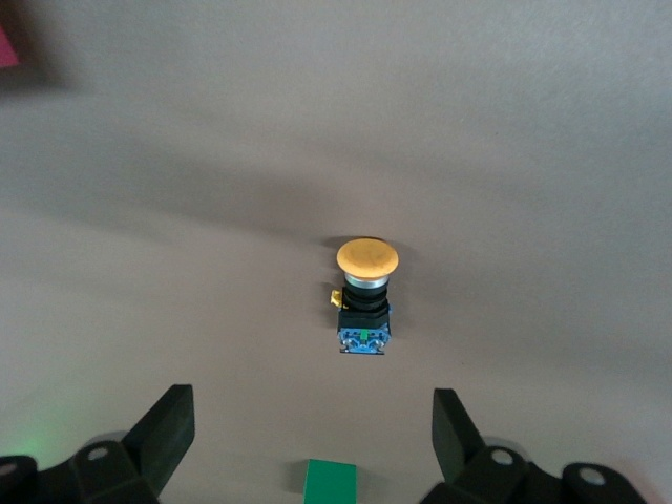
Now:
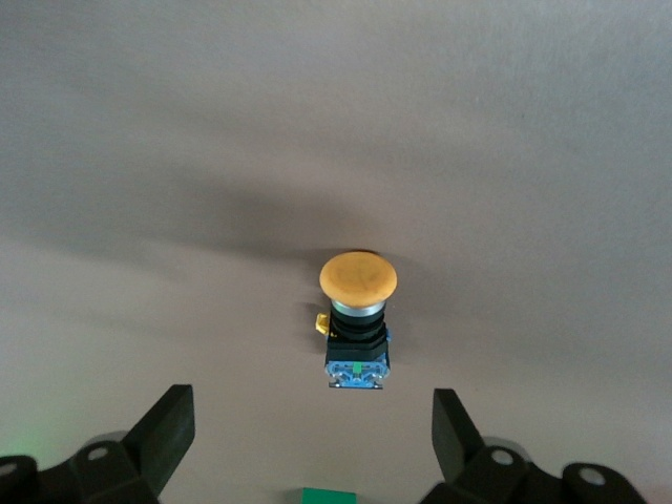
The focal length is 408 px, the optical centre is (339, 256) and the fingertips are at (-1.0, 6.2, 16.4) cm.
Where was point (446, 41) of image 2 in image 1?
[438, 76]
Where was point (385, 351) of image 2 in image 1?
[387, 321]
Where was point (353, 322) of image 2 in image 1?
[362, 294]
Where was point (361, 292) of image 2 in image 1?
[370, 267]
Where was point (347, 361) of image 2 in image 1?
[356, 328]
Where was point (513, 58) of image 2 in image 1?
[488, 90]
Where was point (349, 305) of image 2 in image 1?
[359, 277]
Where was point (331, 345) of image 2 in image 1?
[343, 314]
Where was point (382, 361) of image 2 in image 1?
[385, 329]
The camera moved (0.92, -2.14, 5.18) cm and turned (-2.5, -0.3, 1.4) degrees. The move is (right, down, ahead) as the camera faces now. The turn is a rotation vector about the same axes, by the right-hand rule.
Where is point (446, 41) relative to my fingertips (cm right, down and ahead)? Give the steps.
Same point in image 1: (438, 76)
Lens distortion: small
With the camera's turn undone = (438, 76) rotated by (2.5, 0.3, -1.4) degrees = (438, 52)
Disparity in y = 52 - 41 = 11 px
Pixels from centre = 52 - 256 = -204 px
Depth = (focal length * move down - pixels from centre * move ahead) / disparity = (408 * (-2.14) - (-204) * 5.18) / 11 = (-873.12 - (-1056.72)) / 11 = 183.6 / 11 = 16.7 cm
Right of the camera = (x - centre x) * depth / focal length = (446 - 339) * 16.7 / 408 = 4.4 cm
Down from the camera = (y - centre y) * depth / focal length = (41 - 256) * 16.7 / 408 = -8.8 cm
Offset = (right, down, depth) - fingertips = (4.4, -8.8, 16.7) - (-1.0, 6.2, 16.4) = (5.4, -15.0, 0.3) cm
Between the fingers? no
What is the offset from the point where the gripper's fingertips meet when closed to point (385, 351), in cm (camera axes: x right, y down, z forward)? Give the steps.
Same point in image 1: (387, 321)
Lens distortion: small
With the camera's turn undone = (387, 321) rotated by (2.5, 0.3, -1.4) degrees = (390, 302)
Disparity in y = 302 - 351 = -49 px
Pixels from centre = 302 - 256 = 46 px
Depth = (focal length * move down - pixels from centre * move ahead) / disparity = (408 * (-2.14) - 46 * 5.18) / (-49) = (-873.12 - 238.28) / (-49) = -1111.4 / (-49) = 22.7 cm
Right of the camera = (x - centre x) * depth / focal length = (385 - 339) * 22.7 / 408 = 2.6 cm
Down from the camera = (y - centre y) * depth / focal length = (351 - 256) * 22.7 / 408 = 5.3 cm
Offset = (right, down, depth) - fingertips = (2.6, 5.3, 22.7) - (-1.0, 6.2, 16.4) = (3.6, -0.9, 6.3) cm
Between the fingers? no
